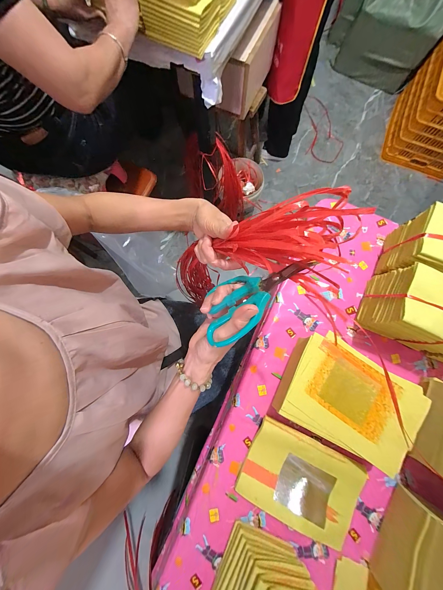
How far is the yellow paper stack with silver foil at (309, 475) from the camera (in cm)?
42.6
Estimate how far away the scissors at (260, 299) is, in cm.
24.3
